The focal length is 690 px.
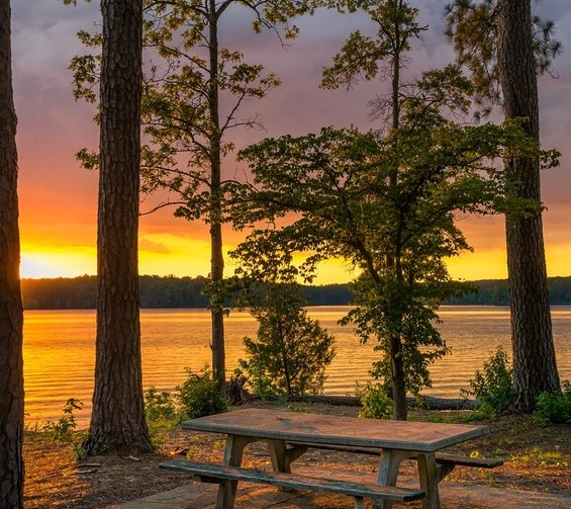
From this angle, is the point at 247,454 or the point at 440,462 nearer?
the point at 440,462

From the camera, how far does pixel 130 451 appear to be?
26.0ft

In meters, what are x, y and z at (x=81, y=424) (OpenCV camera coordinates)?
(-4.54, 3.82, 15.77)

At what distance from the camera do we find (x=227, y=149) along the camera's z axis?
1391cm

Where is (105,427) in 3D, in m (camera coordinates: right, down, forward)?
(-2.03, 1.97, 7.98)

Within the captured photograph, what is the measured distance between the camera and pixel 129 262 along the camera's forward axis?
806 cm

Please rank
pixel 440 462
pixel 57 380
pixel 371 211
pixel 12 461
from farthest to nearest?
1. pixel 57 380
2. pixel 371 211
3. pixel 440 462
4. pixel 12 461

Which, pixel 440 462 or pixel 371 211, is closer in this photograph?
pixel 440 462

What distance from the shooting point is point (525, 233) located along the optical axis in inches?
382

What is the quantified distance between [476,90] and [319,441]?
35.2 ft

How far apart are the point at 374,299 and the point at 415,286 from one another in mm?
588

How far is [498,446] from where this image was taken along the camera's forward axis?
8.05m

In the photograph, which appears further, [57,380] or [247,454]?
[57,380]

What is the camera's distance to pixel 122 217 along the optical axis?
26.3 feet

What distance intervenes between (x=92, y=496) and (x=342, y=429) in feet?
8.67

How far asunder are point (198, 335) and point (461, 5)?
207 feet

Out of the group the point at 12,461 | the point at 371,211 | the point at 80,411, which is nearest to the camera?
the point at 12,461

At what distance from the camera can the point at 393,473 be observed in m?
4.55

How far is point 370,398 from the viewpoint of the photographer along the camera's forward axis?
11836mm

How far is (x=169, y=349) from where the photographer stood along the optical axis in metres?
50.3

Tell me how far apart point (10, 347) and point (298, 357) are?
622 inches

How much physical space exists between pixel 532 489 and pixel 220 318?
28.2 feet

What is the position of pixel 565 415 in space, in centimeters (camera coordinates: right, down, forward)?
(377, 217, 893)
